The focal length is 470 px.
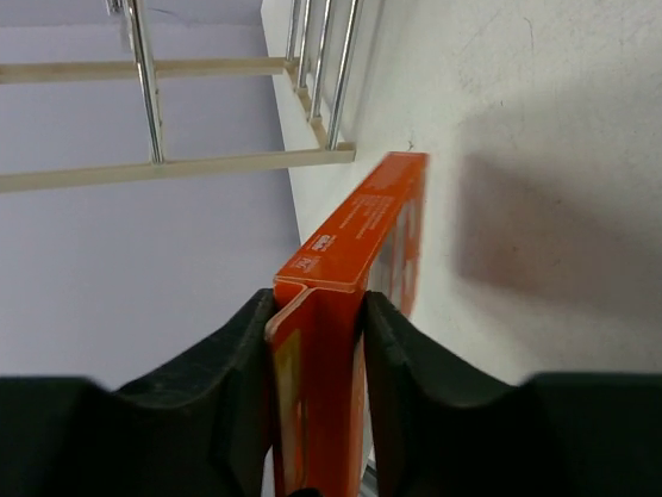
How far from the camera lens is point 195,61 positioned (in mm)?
525

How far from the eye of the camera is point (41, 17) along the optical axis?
70.8cm

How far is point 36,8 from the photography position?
69.0 cm

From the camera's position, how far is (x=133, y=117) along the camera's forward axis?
2.417 feet

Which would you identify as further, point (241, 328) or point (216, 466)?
point (241, 328)

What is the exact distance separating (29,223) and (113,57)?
29.8 centimetres

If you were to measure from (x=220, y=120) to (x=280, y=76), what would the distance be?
0.129m

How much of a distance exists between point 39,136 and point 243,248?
13.78 inches

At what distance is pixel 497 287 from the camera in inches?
10.97

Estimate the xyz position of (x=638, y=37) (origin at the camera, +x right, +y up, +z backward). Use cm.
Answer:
(11.6, 8.0, -17.5)

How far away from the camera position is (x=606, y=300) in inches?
8.09

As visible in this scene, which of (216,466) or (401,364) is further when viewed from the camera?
(401,364)

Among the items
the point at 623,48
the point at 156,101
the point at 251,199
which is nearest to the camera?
the point at 623,48

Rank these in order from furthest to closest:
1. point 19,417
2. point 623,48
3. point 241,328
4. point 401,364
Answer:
1. point 623,48
2. point 241,328
3. point 401,364
4. point 19,417

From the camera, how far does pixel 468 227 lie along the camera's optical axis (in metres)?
0.298

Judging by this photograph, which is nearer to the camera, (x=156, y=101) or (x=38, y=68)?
(x=156, y=101)

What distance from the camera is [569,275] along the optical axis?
0.224m

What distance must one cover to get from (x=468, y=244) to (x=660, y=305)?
127mm

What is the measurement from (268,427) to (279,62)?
1.711ft

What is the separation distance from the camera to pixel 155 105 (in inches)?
14.55

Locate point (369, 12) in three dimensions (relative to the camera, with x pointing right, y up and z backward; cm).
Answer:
(3.3, 20.0, -39.1)

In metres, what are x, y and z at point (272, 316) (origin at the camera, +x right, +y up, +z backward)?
(-0.015, -0.018, -0.123)
